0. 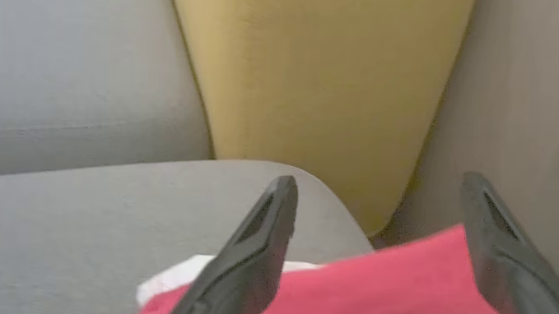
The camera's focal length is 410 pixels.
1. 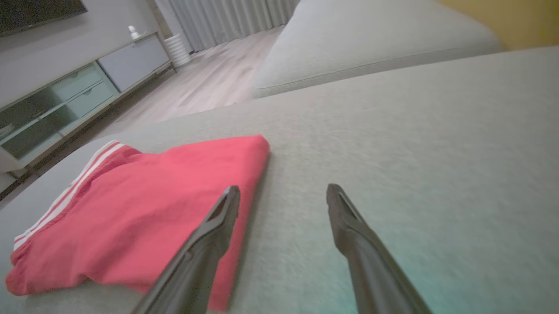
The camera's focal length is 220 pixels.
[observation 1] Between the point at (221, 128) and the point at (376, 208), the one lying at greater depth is the point at (221, 128).
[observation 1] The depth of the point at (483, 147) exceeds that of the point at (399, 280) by 0.089 m.
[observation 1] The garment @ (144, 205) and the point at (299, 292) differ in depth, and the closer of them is the point at (299, 292).
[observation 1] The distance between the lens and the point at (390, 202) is 0.141 m.
